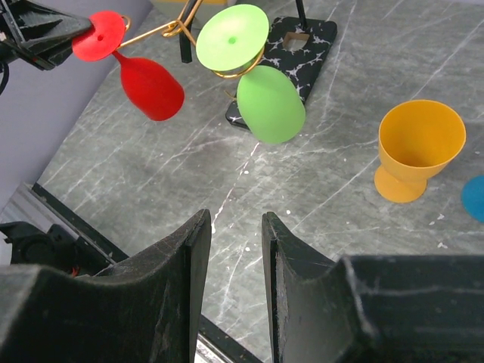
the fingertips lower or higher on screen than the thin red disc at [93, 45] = Lower
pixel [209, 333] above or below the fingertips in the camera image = Below
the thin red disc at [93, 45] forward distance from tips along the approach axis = 28.0 cm
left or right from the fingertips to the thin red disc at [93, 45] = Left
